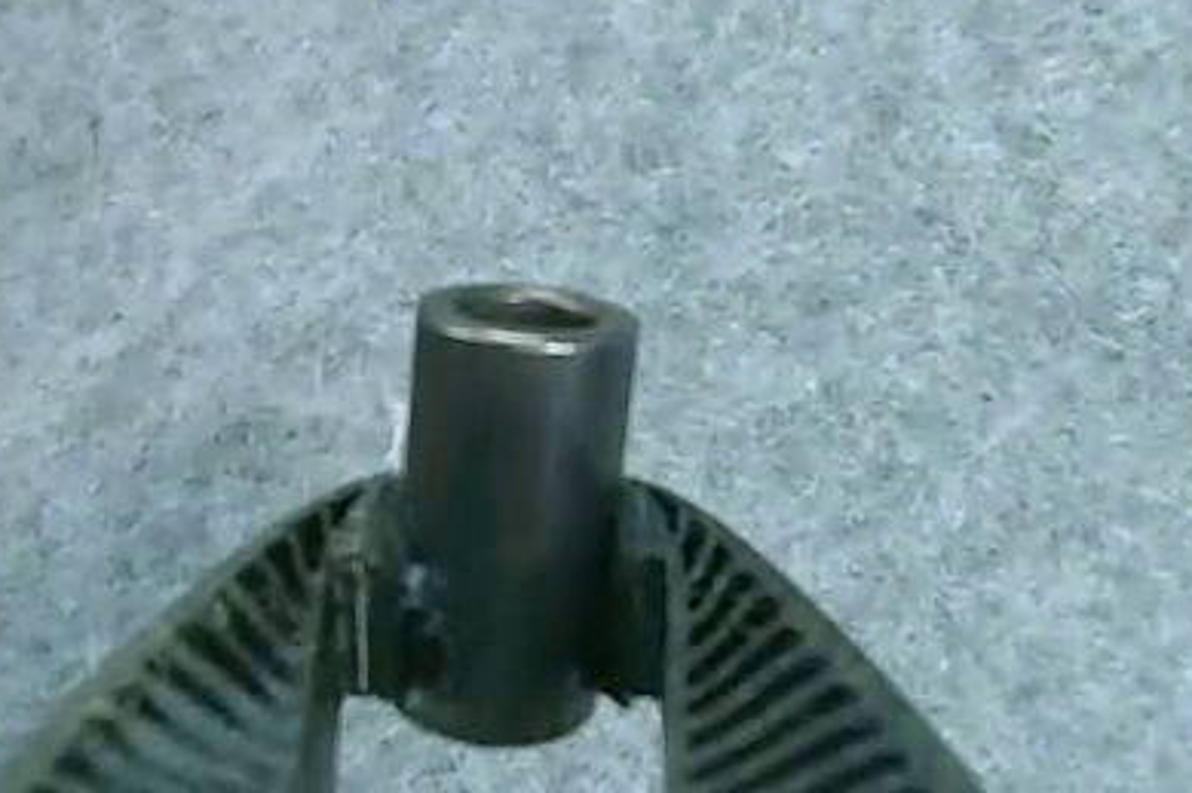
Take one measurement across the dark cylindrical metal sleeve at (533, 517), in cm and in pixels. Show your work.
Real size ≈ 2.0 cm
Opposite edges: (395, 501), (617, 528)
Apparent size = √((617 − 395)² + (528 − 501)²) = 224 px
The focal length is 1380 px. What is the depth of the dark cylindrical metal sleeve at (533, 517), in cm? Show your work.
Depth = focal length × real size ÷ apparent size = 1380 × 2.0 ÷ 224 = 12.3 cm
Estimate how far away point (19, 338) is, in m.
0.226
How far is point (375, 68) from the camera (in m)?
0.232
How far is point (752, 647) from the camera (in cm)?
10.4
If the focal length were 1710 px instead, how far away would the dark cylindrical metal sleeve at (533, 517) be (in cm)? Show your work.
Depth = focal length × real size ÷ apparent size = 1710 × 2.0 ÷ 224 = 15.3 cm
